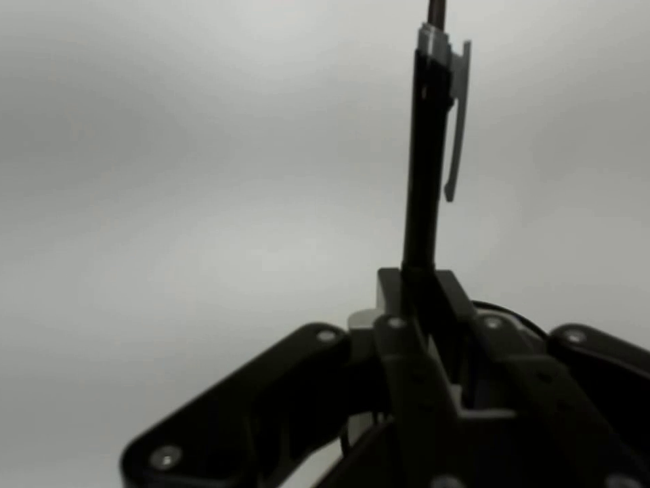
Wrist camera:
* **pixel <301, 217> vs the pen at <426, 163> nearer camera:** The pen at <426, 163>.
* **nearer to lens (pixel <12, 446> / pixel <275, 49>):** Pixel <12, 446>.
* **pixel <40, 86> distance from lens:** 0.32 m.
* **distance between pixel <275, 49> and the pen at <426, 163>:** 0.22 m.
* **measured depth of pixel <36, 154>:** 0.31 m.
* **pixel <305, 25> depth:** 0.34 m.
